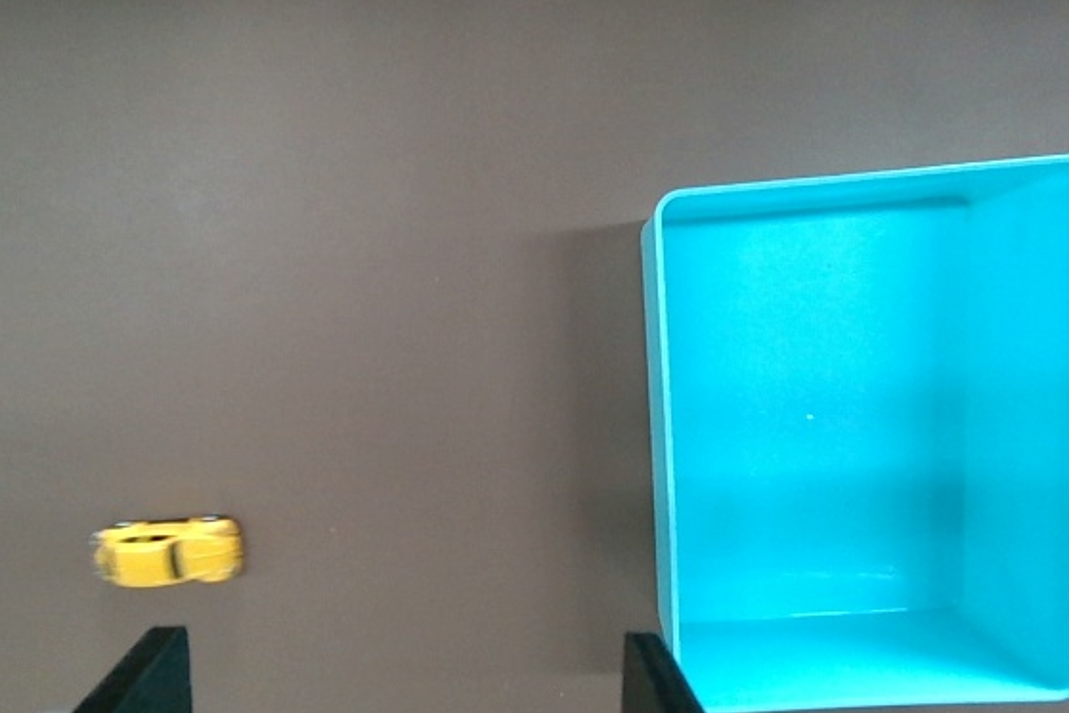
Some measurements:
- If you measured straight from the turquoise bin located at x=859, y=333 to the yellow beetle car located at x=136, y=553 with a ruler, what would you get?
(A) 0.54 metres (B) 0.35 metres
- A
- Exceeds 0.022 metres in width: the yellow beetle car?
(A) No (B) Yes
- B
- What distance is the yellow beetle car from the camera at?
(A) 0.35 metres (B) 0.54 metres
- B
